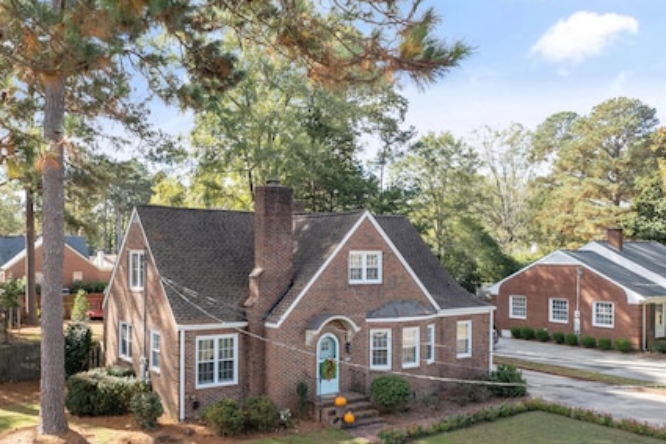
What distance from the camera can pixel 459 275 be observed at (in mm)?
41361

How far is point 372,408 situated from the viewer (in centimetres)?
1827

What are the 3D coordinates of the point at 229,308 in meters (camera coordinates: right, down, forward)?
(-3.30, 2.74, 17.92)

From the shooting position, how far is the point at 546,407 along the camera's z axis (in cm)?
1973

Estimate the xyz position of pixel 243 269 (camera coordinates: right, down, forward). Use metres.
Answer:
(-3.11, 1.63, 19.63)

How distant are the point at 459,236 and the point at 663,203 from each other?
14878 mm

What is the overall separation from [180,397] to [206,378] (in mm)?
1009

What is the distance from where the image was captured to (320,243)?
19644mm

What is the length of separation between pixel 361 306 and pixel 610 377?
12.8m

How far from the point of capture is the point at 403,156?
39.1m

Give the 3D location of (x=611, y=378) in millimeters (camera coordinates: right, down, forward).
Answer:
(11538, 6579, 25018)

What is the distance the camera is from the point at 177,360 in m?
16.5

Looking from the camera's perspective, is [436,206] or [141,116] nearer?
[141,116]

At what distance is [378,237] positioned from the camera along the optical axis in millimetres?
20072

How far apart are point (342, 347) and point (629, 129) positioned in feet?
153

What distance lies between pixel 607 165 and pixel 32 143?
50.1m

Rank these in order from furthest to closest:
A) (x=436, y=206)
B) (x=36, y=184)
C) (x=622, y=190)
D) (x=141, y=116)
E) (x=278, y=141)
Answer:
1. (x=622, y=190)
2. (x=436, y=206)
3. (x=278, y=141)
4. (x=36, y=184)
5. (x=141, y=116)

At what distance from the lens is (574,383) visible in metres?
24.6

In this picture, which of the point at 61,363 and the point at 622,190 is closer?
the point at 61,363

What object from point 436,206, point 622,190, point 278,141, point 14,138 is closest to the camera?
point 14,138

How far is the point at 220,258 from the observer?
1947 centimetres

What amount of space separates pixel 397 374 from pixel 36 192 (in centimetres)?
1868

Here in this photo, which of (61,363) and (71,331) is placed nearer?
(61,363)
